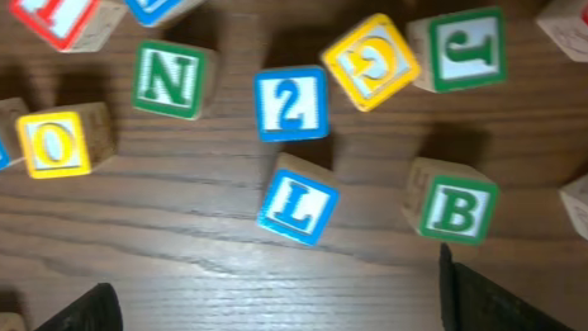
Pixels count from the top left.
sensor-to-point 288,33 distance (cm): 19.7
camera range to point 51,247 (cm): 22.8
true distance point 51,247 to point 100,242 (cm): 3.0
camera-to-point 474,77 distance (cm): 17.4
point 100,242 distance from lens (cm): 22.7
